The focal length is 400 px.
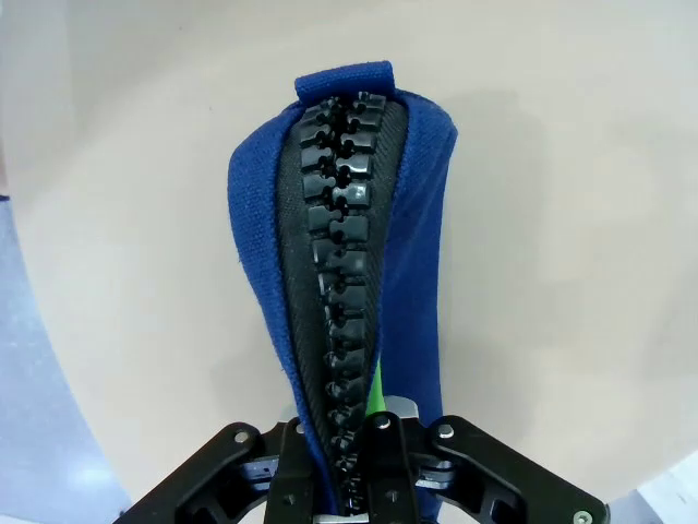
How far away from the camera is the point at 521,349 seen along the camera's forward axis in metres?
0.214

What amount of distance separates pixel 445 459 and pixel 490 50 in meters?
0.198

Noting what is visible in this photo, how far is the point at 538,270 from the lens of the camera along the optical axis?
0.674 feet

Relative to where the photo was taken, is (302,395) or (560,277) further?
(560,277)

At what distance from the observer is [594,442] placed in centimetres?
22.6

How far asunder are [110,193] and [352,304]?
187mm

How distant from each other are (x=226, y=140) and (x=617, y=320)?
0.257 m

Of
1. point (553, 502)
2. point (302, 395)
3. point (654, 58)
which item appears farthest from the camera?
point (654, 58)

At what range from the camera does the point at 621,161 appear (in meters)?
0.193

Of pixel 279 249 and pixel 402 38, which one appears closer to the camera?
pixel 279 249

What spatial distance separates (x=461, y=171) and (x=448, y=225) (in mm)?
29

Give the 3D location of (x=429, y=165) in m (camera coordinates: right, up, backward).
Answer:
(0.022, 0.028, -0.106)

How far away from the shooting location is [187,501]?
0.079 m

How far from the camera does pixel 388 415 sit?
0.348 ft

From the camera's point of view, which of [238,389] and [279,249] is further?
[238,389]

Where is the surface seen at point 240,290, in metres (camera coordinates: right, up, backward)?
(-0.059, -0.013, -0.210)

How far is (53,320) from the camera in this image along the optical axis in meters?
0.218

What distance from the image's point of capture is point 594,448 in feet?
0.744

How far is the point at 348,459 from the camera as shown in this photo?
92mm

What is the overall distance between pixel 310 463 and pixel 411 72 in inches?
7.26

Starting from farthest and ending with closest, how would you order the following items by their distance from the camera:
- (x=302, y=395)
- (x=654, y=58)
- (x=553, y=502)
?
(x=654, y=58) → (x=302, y=395) → (x=553, y=502)

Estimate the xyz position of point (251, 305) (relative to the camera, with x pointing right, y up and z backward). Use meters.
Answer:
(-0.054, -0.020, -0.211)

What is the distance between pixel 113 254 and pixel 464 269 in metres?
0.203
